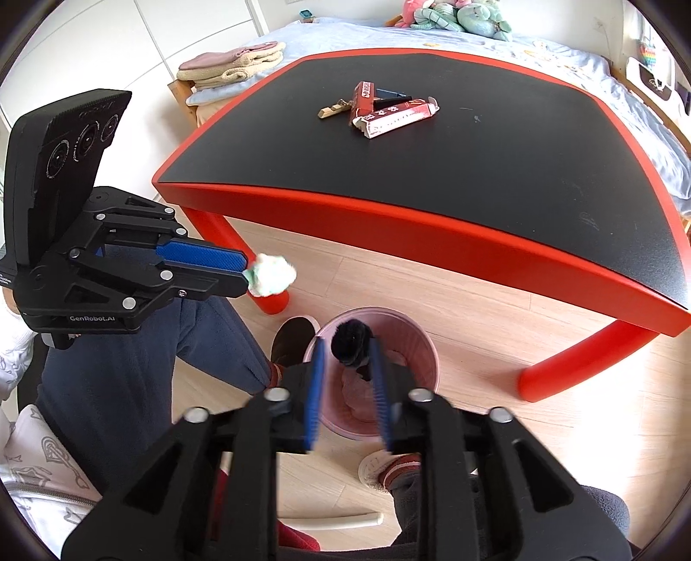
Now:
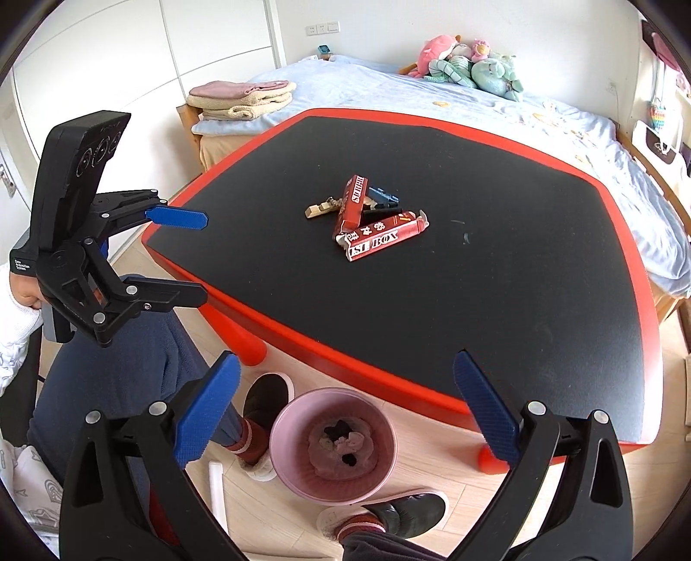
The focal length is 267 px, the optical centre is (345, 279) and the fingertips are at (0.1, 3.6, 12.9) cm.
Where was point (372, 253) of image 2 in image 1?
[390, 131]
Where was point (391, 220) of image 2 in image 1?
[403, 105]
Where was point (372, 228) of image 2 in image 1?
[387, 110]
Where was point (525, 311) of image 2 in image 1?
[549, 169]
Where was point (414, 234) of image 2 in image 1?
[427, 115]
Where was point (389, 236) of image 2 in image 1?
[404, 116]
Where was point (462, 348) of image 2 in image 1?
[498, 192]
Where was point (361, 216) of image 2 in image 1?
[374, 105]
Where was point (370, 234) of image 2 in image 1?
[385, 114]
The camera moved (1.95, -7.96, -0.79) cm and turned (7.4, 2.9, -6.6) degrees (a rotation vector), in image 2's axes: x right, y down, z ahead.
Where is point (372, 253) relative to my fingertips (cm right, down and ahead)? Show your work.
Same point in image 1: (390, 131)
Lens distortion: too large to triangulate
Depth ≈ 24.6 cm
Right of the camera = (x - centre x) × depth / focal length = (372 - 345) × 24.6 / 267 = 2.5 cm
Down from the camera = (y - centre y) × depth / focal length = (253 - 279) × 24.6 / 267 = -2.4 cm
From the fingertips = (right, down, depth) - fingertips = (2.5, -2.4, 24.6) - (0.1, 3.6, 12.9) = (2.4, -6.0, 11.7) cm
Between the fingers? no
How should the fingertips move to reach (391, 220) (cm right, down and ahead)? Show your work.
Same point in image 1: (403, 105)
Lens distortion: too large to triangulate
Depth ≈ 25.0 cm
Right of the camera ≈ 4.5 cm
Down from the camera ≈ -5.7 cm
From the fingertips = (right, down, depth) - fingertips = (4.5, -5.7, 25.0) - (0.1, 3.6, 12.9) = (4.4, -9.3, 12.1) cm
Between the fingers? no
